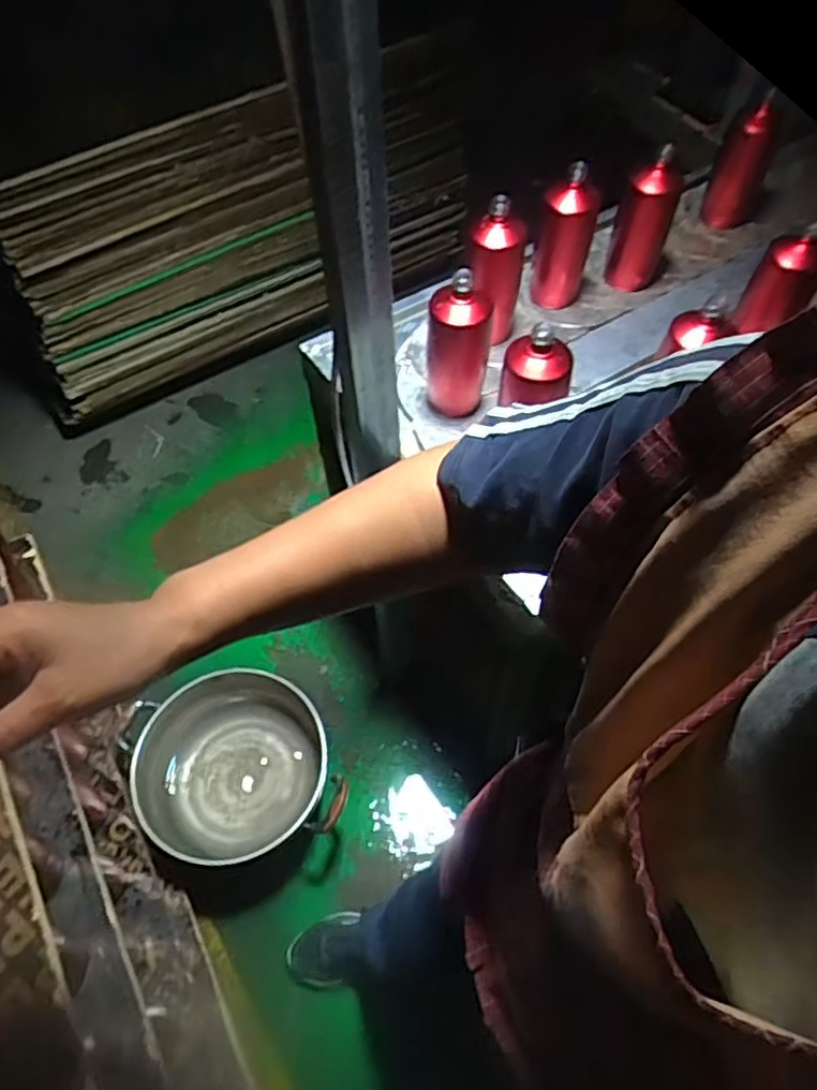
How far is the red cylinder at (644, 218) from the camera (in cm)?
108.8
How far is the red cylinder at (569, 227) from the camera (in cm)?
105.1
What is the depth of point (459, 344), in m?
0.91
